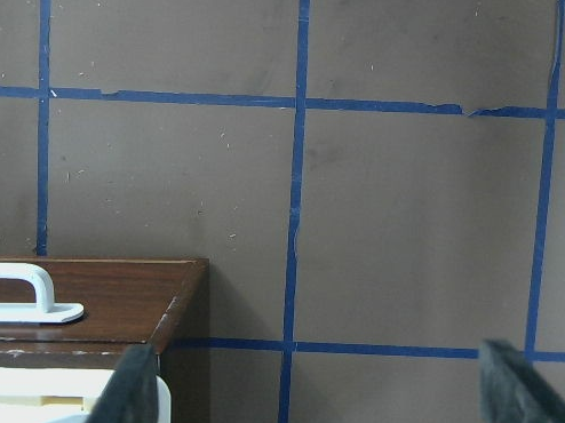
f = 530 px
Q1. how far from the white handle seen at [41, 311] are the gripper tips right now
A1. The white handle seen at [41, 311] is 11.6 inches away.

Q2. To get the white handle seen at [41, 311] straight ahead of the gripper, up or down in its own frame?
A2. To aim directly at the white handle seen at [41, 311], the end effector must shift, in its own frame, down.

